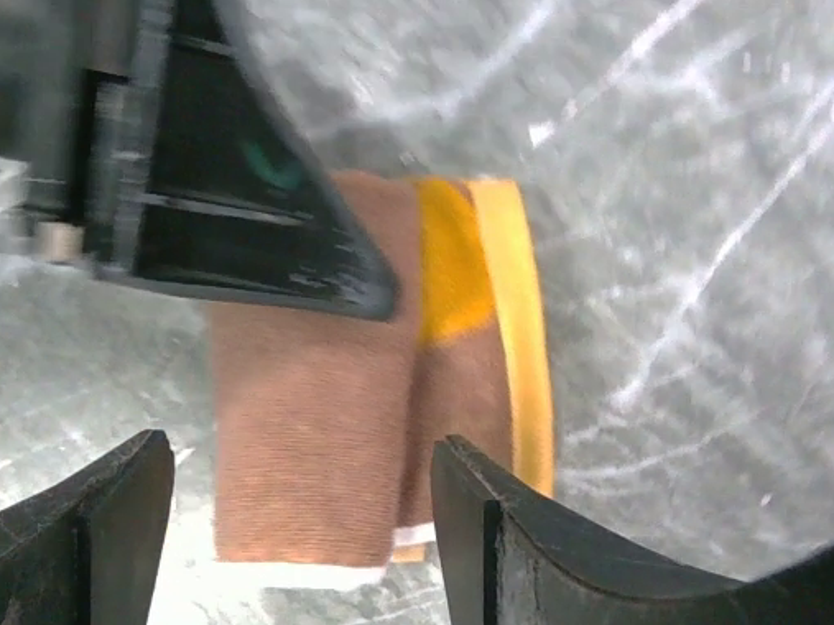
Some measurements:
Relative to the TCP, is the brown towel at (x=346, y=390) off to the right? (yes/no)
yes
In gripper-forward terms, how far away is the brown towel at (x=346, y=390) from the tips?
~5.3 centimetres
